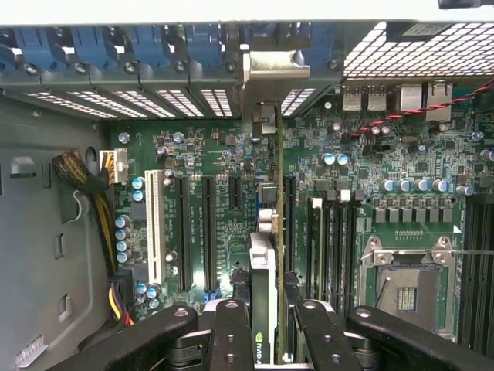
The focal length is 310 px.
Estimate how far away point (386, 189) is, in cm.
22.6
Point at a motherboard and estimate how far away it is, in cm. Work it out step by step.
Location: (374, 201)
Edges: (117, 217), (464, 221)
Size in the image = √((464 - 117)² + (221 - 217)²) = 347 px
Real size ≈ 27.0 cm
Depth = focal length × real size / size in the image = 310 × 27.0 / 347 = 24.1 cm
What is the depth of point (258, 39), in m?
0.118
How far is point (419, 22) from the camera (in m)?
0.082
